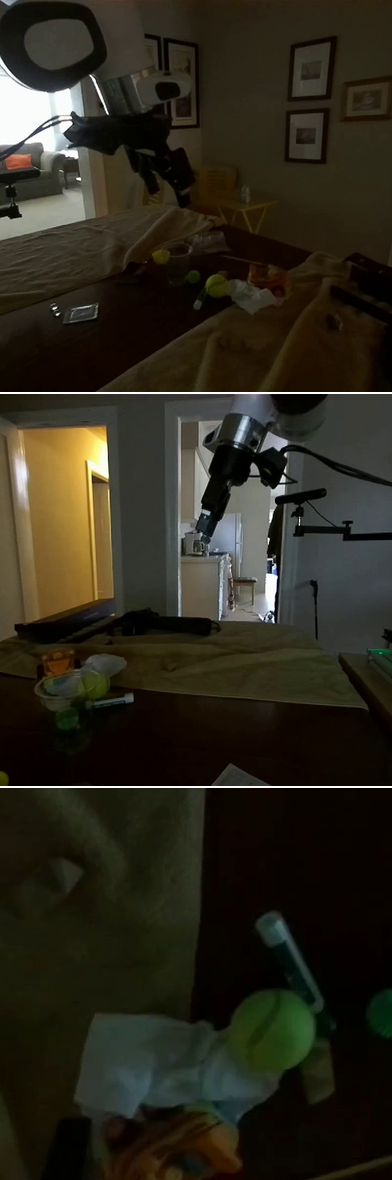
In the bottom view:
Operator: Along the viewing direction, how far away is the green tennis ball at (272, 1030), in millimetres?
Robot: I'd say 517 millimetres.
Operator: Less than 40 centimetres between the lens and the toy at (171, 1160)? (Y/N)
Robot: N
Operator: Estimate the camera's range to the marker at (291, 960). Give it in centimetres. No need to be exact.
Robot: The marker at (291, 960) sits about 52 centimetres away.
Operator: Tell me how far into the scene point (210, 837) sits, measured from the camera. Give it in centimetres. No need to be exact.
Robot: It's roughly 48 centimetres from the lens.
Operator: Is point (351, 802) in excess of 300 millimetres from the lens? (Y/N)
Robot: Y
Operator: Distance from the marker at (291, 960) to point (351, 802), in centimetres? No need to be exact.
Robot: I get 11 centimetres.
